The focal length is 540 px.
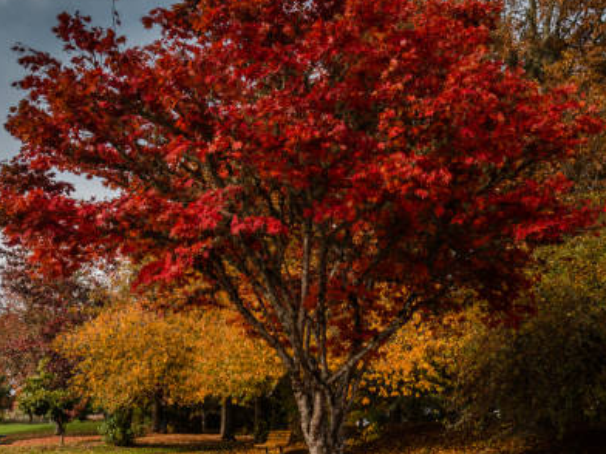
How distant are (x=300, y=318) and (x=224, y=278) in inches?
56.2

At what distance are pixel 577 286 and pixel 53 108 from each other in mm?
10823

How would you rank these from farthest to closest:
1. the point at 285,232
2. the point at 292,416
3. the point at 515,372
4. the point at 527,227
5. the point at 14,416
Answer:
the point at 14,416 → the point at 292,416 → the point at 515,372 → the point at 285,232 → the point at 527,227

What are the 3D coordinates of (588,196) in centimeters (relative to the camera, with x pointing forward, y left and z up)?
(1411, -749, 78)

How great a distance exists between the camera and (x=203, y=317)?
20.3 metres

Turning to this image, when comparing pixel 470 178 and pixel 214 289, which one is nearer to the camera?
pixel 470 178

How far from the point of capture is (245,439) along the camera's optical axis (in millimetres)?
24882

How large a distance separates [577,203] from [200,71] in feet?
33.6

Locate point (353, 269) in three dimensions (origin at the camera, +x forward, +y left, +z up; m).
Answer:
(9.09, -0.85, -0.73)

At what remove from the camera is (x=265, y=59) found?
7716 millimetres

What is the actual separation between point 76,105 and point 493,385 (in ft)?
33.3

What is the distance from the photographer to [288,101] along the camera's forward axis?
23.4ft

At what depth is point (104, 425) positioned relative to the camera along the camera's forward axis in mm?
23771

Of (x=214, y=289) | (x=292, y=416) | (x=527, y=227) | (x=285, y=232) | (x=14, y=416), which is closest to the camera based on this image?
(x=527, y=227)

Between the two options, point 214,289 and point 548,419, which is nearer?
point 214,289

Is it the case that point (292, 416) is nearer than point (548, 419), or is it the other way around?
point (548, 419)

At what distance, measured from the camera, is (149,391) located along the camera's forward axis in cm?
2079

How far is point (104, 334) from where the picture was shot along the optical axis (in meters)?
20.0

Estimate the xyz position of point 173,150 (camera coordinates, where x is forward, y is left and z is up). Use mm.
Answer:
(7009, 1669, 983)

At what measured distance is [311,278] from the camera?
9.32m

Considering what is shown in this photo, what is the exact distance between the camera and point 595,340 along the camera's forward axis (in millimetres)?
11467

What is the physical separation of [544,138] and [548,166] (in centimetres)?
1051

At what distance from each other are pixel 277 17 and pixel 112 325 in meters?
15.7
